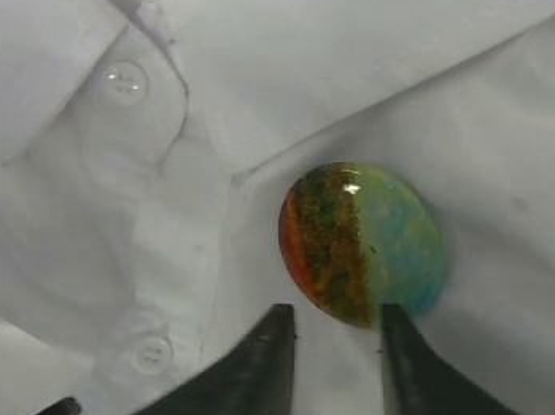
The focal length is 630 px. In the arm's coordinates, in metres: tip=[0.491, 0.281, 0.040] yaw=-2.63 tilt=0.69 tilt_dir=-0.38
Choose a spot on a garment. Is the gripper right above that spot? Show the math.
Garment: pixel (108, 80)
Spot straight below the gripper: (336, 318)
Error right in the picture ≈ -0.071 m
Error up in the picture ≈ 0.053 m
Picture right, in the arm's axes = (cos(yaw), sin(yaw)) = (cos(-2.63), sin(-2.63)) = (-0.872, -0.490)
Picture up, in the arm's axes = (-sin(yaw), cos(yaw)) = (0.490, -0.872)
Move = error right × picture right + error up × picture up = -0.071 × (-0.872, -0.490) + 0.053 × (0.490, -0.872) = (0.088, -0.011) m
Goal = tip + move = (0.491, 0.281) + (0.088, -0.011) = (0.579, 0.270) m
Length of the move = √(0.088² + (-0.011)²) = 0.089 m
Lined up (within 0.02 m)? 0.089 ≥ 0.02, so no
